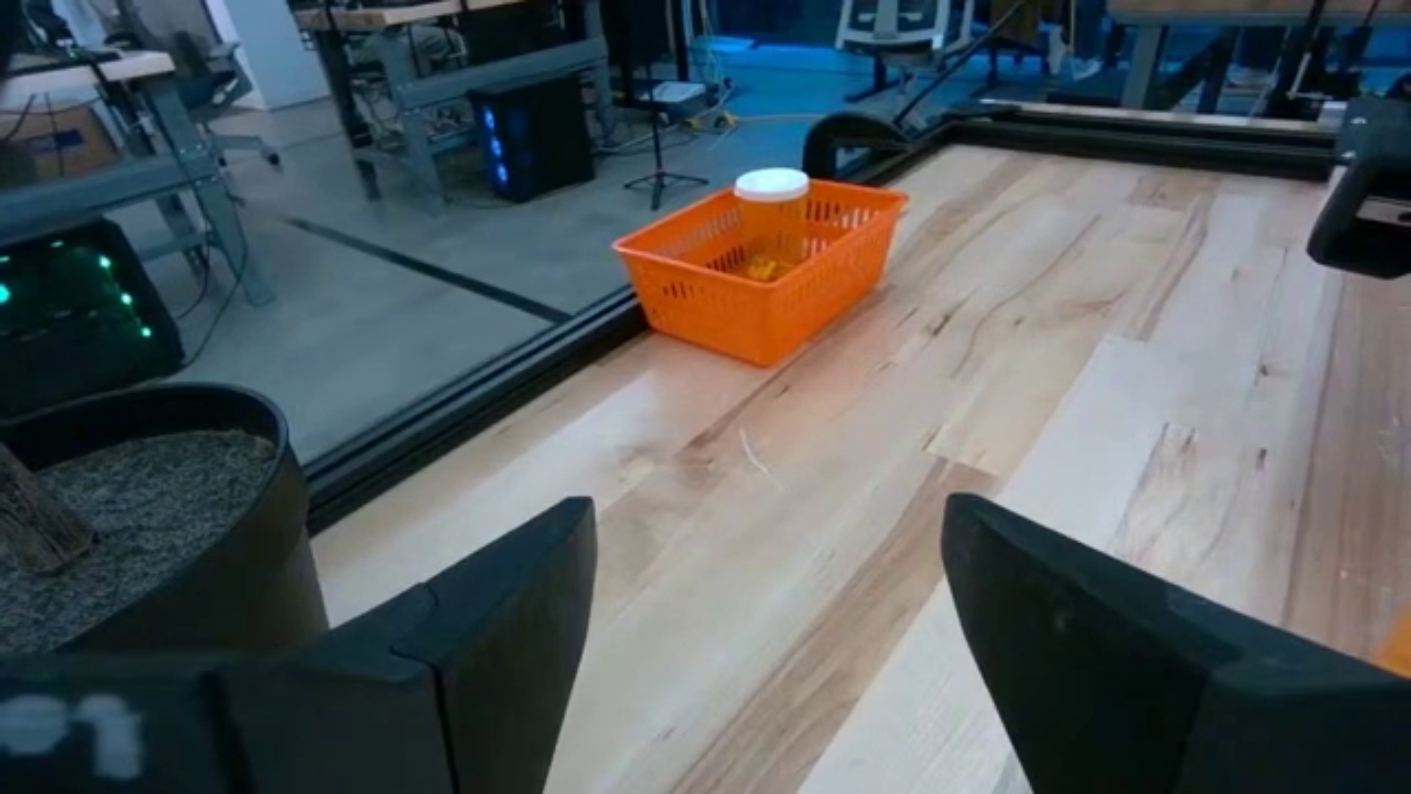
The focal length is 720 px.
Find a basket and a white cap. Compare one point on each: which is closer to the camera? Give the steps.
Basket: pixel (746, 318), depth: about 37.3 cm
White cap: pixel (772, 186), depth: about 42.7 cm
Depths: 37.3 < 42.7
Closer to the camera: basket
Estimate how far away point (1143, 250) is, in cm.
47.6
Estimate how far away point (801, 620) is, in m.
0.25
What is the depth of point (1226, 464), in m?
0.30
